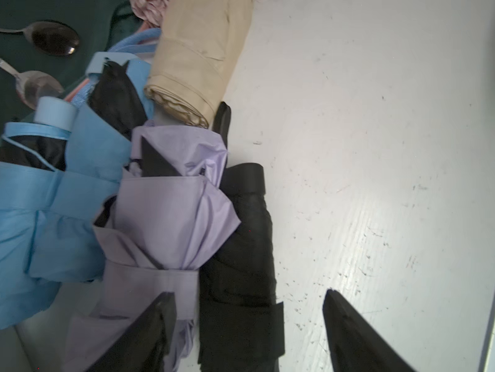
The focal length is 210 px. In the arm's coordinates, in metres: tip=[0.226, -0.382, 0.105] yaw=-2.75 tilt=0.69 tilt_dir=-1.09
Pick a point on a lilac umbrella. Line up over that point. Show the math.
Lilac umbrella: pixel (168, 205)
Going straight down, the gripper lands at: (254, 278)
Offset right in the picture ≈ -0.056 m
Offset up in the picture ≈ 0.045 m
Picture right, in the arm's axes = (cos(yaw), sin(yaw)) = (cos(-2.75), sin(-2.75)) = (-0.924, -0.382)
Picture up, in the arm's axes = (-sin(yaw), cos(yaw)) = (0.382, -0.924)
Move = offset right × picture right + offset up × picture up = -0.056 × (-0.924, -0.382) + 0.045 × (0.382, -0.924) = (0.069, -0.020) m
Goal = tip + move = (0.226, -0.382) + (0.069, -0.020) = (0.295, -0.402) m
Distance to move = √(0.069² + (-0.020)²) = 0.072 m
Lined up before the move (within 0.02 m)? 0.072 ≥ 0.02, so no
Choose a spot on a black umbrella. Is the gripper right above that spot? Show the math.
Black umbrella: pixel (239, 257)
Going straight down, the gripper lands at: (254, 278)
Offset right in the picture ≈ -0.010 m
Offset up in the picture ≈ 0.012 m
Picture right, in the arm's axes = (cos(yaw), sin(yaw)) = (cos(-2.75), sin(-2.75)) = (-0.924, -0.382)
Picture up, in the arm's axes = (-sin(yaw), cos(yaw)) = (0.382, -0.924)
Move = offset right × picture right + offset up × picture up = -0.010 × (-0.924, -0.382) + 0.012 × (0.382, -0.924) = (0.014, -0.007) m
Goal = tip + move = (0.226, -0.382) + (0.014, -0.007) = (0.240, -0.389) m
Distance to move = √(0.014² + (-0.007)²) = 0.016 m
Lined up (within 0.02 m)? 0.016 < 0.02, so yes
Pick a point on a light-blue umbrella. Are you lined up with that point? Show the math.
Light-blue umbrella: pixel (19, 225)
Going straight down, the gripper lands at: (254, 278)
Offset right in the picture ≈ -0.175 m
Offset up in the picture ≈ 0.034 m
Picture right, in the arm's axes = (cos(yaw), sin(yaw)) = (cos(-2.75), sin(-2.75)) = (-0.924, -0.382)
Picture up, in the arm's axes = (-sin(yaw), cos(yaw)) = (0.382, -0.924)
Move = offset right × picture right + offset up × picture up = -0.175 × (-0.924, -0.382) + 0.034 × (0.382, -0.924) = (0.175, 0.035) m
Goal = tip + move = (0.226, -0.382) + (0.175, 0.035) = (0.401, -0.347) m
Distance to move = √(0.175² + 0.035²) = 0.178 m
Lined up (within 0.02 m)? 0.178 ≥ 0.02, so no
